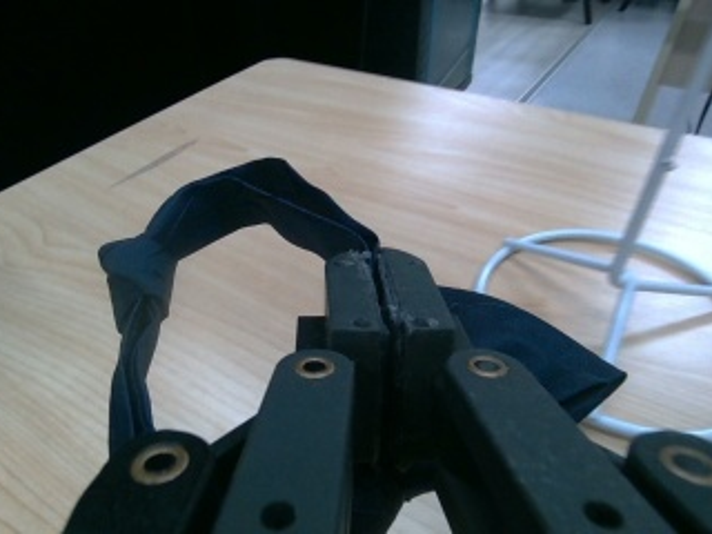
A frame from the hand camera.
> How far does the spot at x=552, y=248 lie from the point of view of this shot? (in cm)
28.0 centimetres.
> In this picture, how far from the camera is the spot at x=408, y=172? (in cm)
35.9 centimetres.
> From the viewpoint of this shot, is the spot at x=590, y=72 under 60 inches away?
No.
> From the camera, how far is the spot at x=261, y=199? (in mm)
133 millimetres.
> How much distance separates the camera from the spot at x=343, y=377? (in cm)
6.9 centimetres.
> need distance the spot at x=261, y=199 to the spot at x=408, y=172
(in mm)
240 millimetres.
